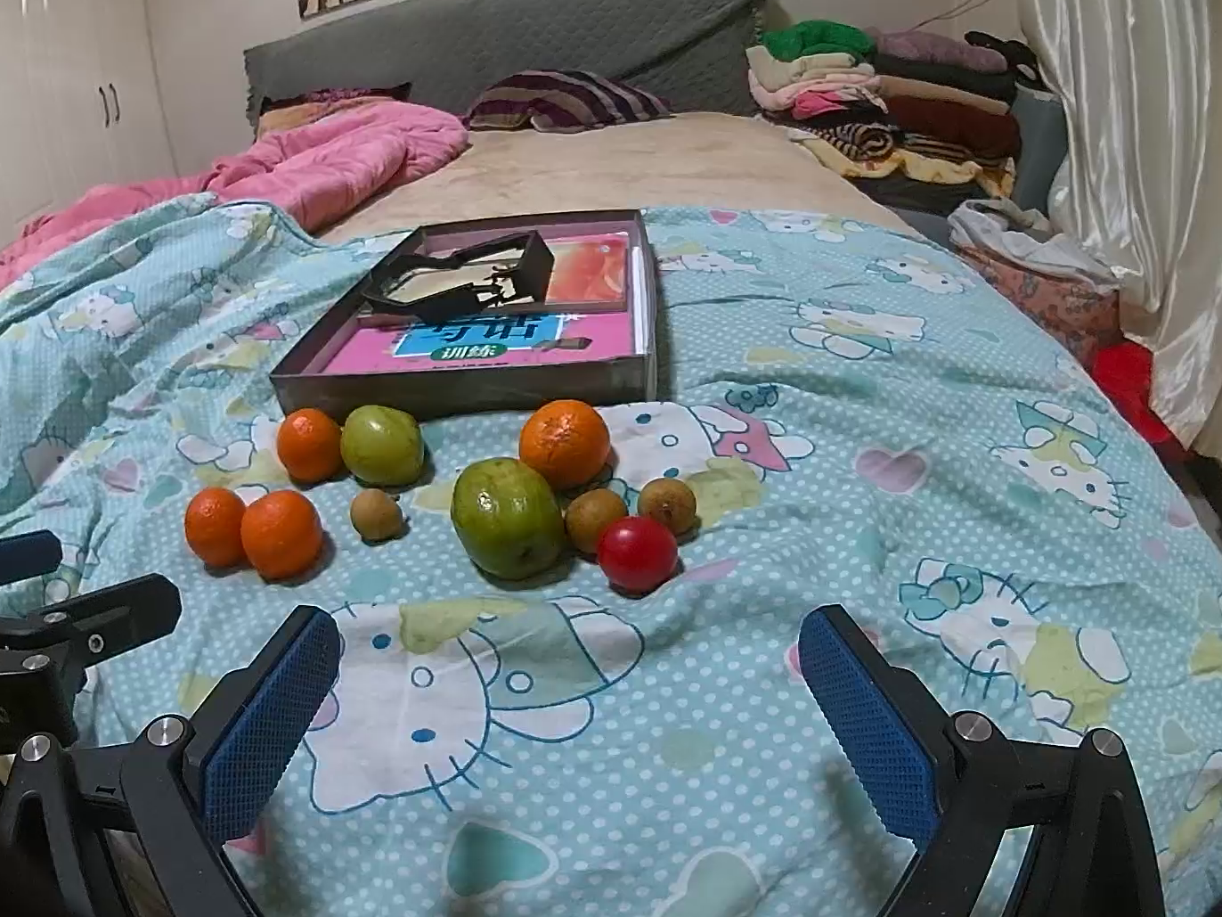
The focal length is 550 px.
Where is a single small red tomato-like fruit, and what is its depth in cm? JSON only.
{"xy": [635, 552], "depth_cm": 19.8}
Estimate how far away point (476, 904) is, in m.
0.114
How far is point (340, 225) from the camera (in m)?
0.734
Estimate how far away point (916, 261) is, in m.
0.440
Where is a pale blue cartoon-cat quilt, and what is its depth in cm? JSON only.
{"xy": [898, 467], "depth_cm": 23.0}
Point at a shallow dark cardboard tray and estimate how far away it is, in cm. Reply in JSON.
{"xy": [289, 383], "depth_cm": 29.1}
